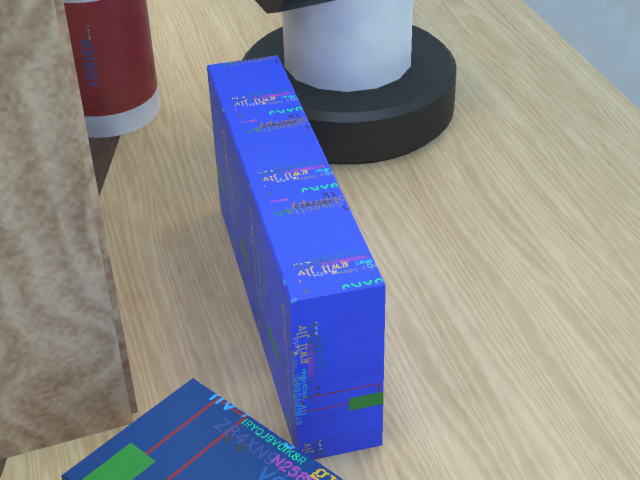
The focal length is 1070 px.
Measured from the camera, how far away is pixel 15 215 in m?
0.385

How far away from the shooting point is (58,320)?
41.9 cm

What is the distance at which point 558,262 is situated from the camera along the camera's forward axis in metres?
0.546

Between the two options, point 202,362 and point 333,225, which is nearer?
point 333,225

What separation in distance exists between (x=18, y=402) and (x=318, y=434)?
12.3 centimetres

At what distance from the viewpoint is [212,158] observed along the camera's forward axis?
2.065 ft

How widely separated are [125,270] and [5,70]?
20.9 centimetres

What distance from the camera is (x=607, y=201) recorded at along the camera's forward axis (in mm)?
587

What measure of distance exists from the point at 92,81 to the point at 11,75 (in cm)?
27.7

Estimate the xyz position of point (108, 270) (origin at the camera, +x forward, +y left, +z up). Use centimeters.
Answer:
(42.1, 8.3, -1.2)

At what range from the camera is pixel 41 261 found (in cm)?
40.0

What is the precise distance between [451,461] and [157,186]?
25.2 cm

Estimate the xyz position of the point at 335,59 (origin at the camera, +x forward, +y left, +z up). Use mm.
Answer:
(607, -9, 102)

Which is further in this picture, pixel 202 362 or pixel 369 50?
pixel 369 50

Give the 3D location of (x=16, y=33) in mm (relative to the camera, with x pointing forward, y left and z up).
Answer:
(346, 98, 67)

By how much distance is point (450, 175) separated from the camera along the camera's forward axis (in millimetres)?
610

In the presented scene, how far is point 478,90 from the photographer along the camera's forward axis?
2.248ft

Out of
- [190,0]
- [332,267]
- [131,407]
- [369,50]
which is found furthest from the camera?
[190,0]

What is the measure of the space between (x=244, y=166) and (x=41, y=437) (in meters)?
0.143

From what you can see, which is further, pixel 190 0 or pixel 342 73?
pixel 190 0

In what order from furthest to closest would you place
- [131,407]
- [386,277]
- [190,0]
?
[190,0] > [386,277] > [131,407]

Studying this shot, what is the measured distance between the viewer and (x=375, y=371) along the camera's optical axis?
423 millimetres

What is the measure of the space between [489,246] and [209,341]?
15.6 centimetres
